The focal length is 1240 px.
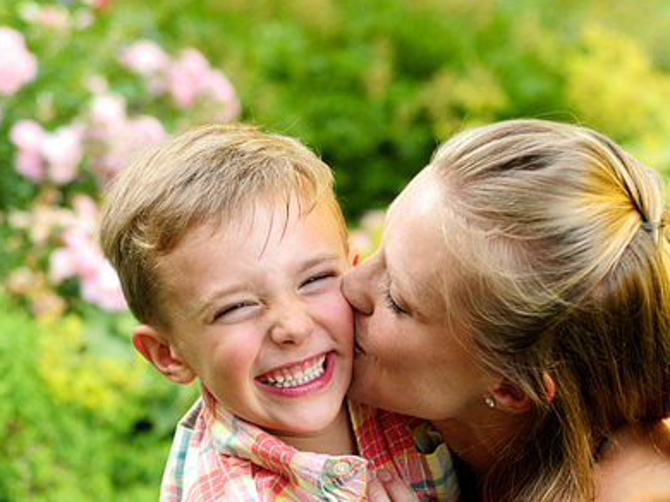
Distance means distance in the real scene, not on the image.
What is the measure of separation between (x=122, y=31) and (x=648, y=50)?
7.60 ft

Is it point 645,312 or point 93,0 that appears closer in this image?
point 645,312

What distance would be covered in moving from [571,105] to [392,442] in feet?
10.00

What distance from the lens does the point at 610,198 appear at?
157 centimetres

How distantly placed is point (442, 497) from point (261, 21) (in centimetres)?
349

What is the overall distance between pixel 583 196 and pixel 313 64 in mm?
2901

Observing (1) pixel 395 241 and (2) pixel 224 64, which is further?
(2) pixel 224 64

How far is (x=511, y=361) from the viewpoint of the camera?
1590mm

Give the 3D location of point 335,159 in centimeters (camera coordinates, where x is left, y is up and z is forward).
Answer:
(-1, 32, 434)

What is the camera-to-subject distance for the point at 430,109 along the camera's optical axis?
4340mm

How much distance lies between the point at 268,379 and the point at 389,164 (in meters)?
2.89

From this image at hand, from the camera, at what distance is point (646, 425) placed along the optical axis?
173 centimetres

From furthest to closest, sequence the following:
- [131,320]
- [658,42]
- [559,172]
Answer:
[658,42] > [131,320] > [559,172]

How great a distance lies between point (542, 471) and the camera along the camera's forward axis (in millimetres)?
1666

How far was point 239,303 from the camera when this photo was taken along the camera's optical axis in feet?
5.30

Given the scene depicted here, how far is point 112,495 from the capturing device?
3108 millimetres

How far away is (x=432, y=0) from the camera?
4669 mm

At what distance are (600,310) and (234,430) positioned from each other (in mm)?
505

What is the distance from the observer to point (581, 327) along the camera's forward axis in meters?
1.56

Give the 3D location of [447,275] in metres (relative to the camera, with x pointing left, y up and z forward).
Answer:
(-0.15, -0.03, 1.60)

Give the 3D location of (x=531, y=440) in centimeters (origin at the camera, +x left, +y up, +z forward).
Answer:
(-27, -27, 170)

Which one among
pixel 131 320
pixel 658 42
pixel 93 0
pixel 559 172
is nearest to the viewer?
pixel 559 172
